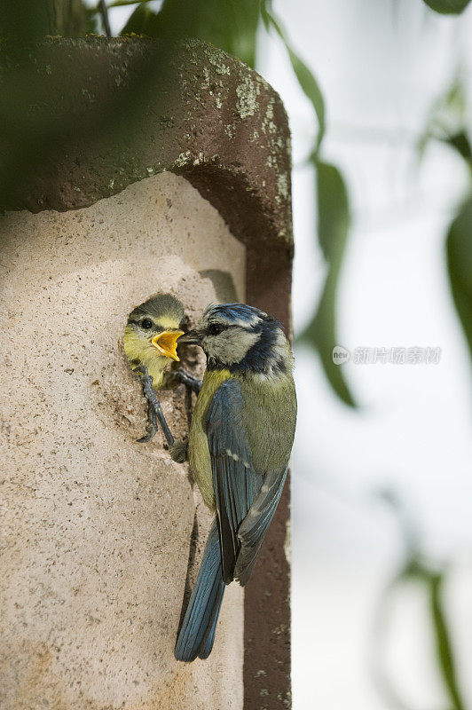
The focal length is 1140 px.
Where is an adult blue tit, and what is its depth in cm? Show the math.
Location: (235, 453)
Opposite edges: (203, 658), (254, 309)
Apparent size = sqrt((254 - 203)^2 + (658 - 309)^2) = 353 px
Actual size ≈ 10.8 cm
Distance = focal length * actual size / apparent size = 1140 * 10.8 / 353 = 34.9 cm
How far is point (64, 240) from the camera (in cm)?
32.3
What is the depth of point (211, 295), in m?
0.388
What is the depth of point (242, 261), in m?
0.404
